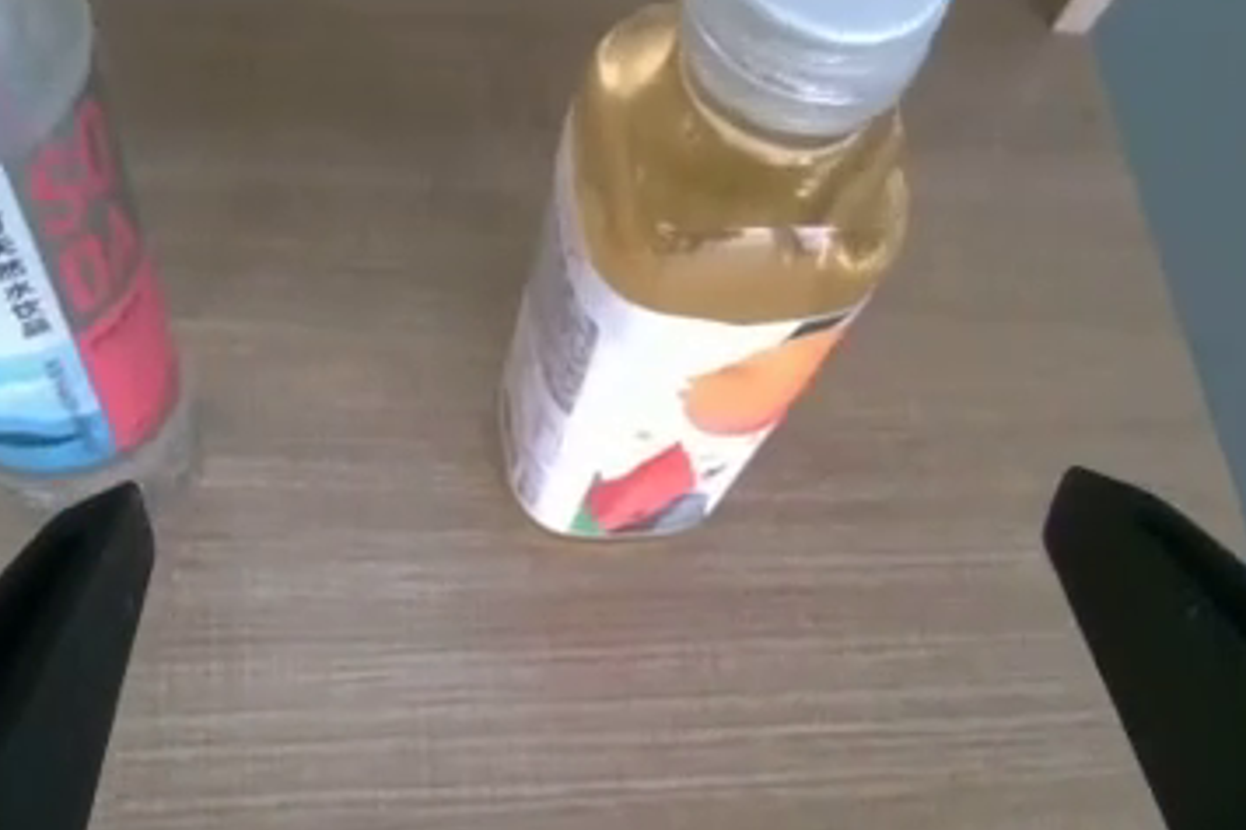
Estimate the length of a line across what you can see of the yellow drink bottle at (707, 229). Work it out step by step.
Actual size ≈ 6.3 cm
Edges: (554, 193), (884, 272)
Apparent size = √((884 − 554)² + (272 − 193)²) = 339 px
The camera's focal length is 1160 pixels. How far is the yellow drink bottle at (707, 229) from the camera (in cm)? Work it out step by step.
Distance = focal length × actual size ÷ apparent size = 1160 × 6.3 ÷ 339 = 21.6 cm
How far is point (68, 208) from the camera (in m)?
0.20
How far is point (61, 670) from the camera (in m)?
0.10
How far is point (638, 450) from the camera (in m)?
0.27
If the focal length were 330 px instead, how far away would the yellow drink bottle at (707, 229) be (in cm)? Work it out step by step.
Distance = focal length × actual size ÷ apparent size = 330 × 6.3 ÷ 339 = 6.1 cm
